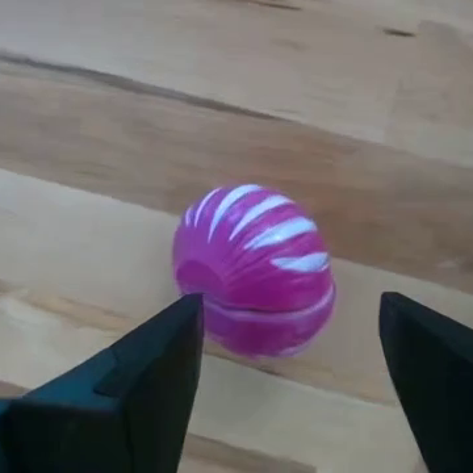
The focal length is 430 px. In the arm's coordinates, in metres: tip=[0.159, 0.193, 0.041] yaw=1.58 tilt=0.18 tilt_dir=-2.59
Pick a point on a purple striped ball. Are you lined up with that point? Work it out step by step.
Purple striped ball: at (255, 268)
Where the gripper would land: (297, 301)
Gap right in the picture ≈ -0.011 m
Gap up in the picture ≈ 0.010 m
Picture right, in the arm's axes = (cos(yaw), sin(yaw)) = (cos(1.58), sin(1.58)) = (-0.009, 1.000)
Picture up, in the arm's axes = (-sin(yaw), cos(yaw)) = (-1.000, -0.009)
Move = gap right * picture right + gap up * picture up = -0.011 * (-0.009, 1.000) + 0.010 * (-1.000, -0.009) = (-0.010, -0.011) m
New position = tip + move = (0.159, 0.193) + (-0.010, -0.011) = (0.149, 0.182) m
Length of the move = sqrt((-0.010)^2 + (-0.011)^2) = 0.015 m
Lined up (within 0.02 m)? 0.015 < 0.02, so yes
